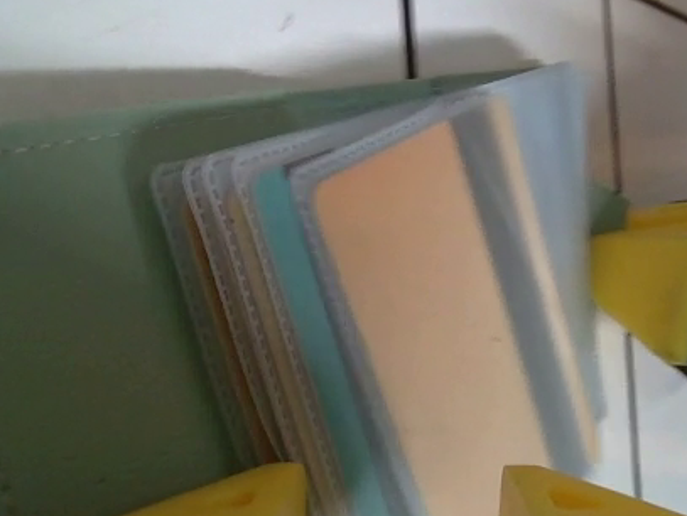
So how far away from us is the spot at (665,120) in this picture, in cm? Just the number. 24.1
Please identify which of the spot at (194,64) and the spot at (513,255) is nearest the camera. spot at (194,64)
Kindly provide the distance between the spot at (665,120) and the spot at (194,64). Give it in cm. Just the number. 19.8
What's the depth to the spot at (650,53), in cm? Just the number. 23.3
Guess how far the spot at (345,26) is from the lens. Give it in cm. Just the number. 13.0
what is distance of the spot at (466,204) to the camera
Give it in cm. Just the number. 11.9
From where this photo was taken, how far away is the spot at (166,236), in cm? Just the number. 9.5
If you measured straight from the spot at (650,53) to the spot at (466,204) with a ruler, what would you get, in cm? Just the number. 15.8
